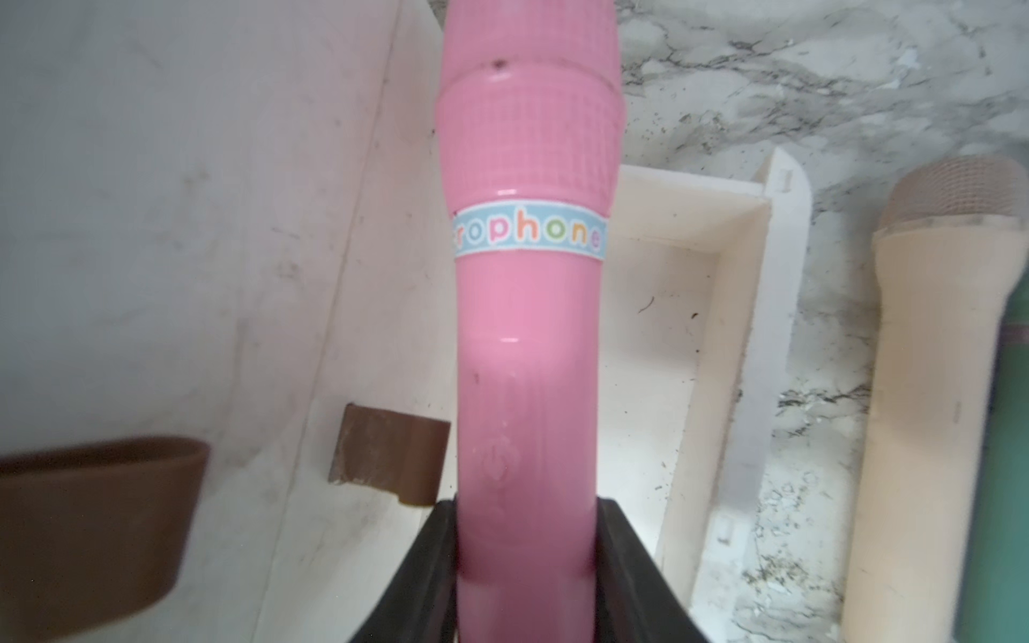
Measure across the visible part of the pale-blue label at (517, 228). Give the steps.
Real size ≈ 3.2 cm
Opposite edges: (453, 227), (606, 231)
Apparent size = √((606 − 453)² + (231 − 227)²) = 153 px
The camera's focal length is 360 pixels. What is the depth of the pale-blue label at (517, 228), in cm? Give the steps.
Distance = focal length × real size / apparent size = 360 × 3.2 / 153 = 7.5 cm
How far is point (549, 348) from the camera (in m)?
0.070
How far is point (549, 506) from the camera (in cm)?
7.2
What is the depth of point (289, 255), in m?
0.076
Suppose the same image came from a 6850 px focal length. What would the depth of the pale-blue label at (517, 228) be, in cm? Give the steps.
Distance = focal length × real size / apparent size = 6850 × 3.2 / 153 = 143.3 cm
